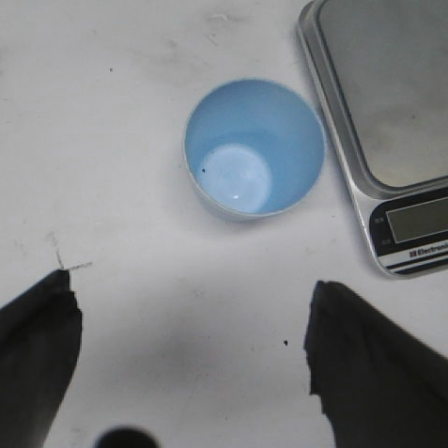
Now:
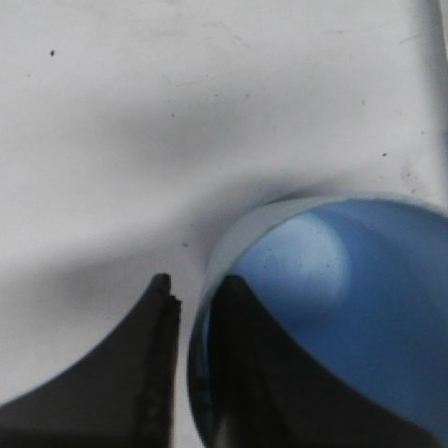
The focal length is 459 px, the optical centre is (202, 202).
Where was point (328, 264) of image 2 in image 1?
[260, 175]
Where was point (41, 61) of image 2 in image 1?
[104, 73]
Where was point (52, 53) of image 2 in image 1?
[110, 69]
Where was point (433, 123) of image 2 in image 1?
[311, 104]
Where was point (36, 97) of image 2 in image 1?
[100, 90]
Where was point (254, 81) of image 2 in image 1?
[214, 83]
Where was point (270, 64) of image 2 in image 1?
[223, 75]
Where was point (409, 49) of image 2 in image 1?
[295, 68]
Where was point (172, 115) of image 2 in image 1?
[172, 99]
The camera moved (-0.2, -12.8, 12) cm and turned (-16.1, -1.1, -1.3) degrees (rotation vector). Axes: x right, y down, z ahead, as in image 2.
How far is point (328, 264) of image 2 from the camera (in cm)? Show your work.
Match in image 1: (260, 175)
Lens distortion: small
Without the rotation = (260, 175) rotated by (16.1, 1.1, 1.3) degrees = (275, 41)
Disparity in y = 41 - 264 = -223 px
Pixels from centre = 41 - 202 = -161 px
Depth = (focal length * move down - pixels from centre * move ahead) / disparity = (459 * (-12.8) - (-161) * 12) / (-223) = (-5875.2 - (-1932)) / (-223) = -3943.2 / (-223) = 17.7 cm
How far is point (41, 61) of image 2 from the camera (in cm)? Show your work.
Match in image 1: (104, 73)
Lens distortion: small
Without the rotation = (104, 73) rotated by (16.1, 1.1, 1.3) degrees = (106, -84)
Disparity in y = -84 - 61 = -145 px
Pixels from centre = -84 - 202 = -286 px
Depth = (focal length * move down - pixels from centre * move ahead) / disparity = (459 * (-12.8) - (-286) * 12) / (-145) = (-5875.2 - (-3432)) / (-145) = -2443.2 / (-145) = 16.8 cm
